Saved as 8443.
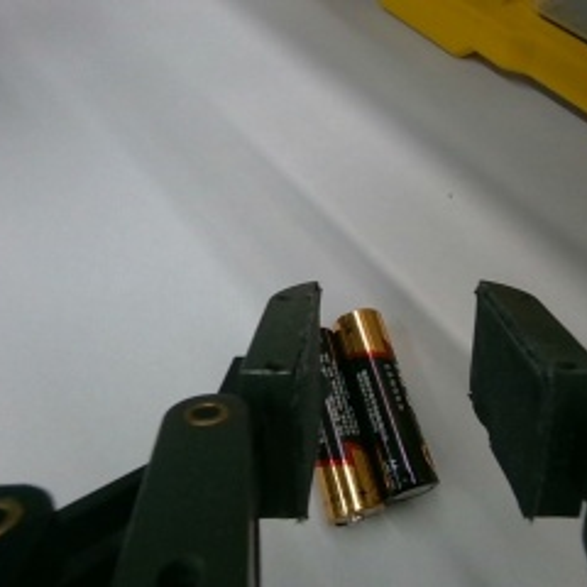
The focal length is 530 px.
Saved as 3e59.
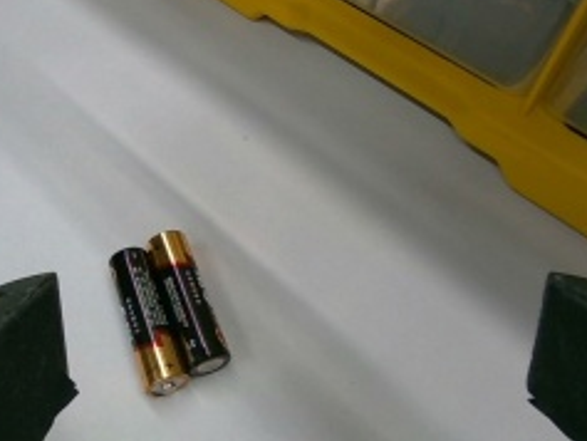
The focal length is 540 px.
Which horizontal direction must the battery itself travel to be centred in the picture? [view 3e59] right
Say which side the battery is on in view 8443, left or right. right
